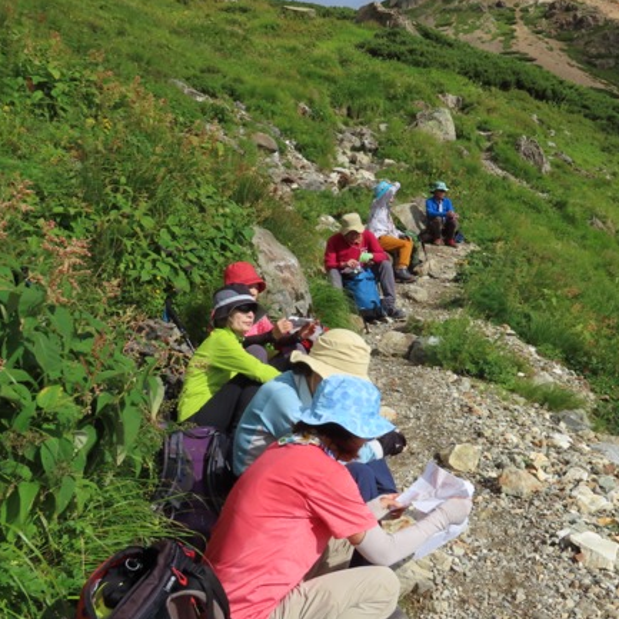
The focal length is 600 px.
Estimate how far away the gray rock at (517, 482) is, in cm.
486.3
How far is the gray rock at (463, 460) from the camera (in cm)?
517.2
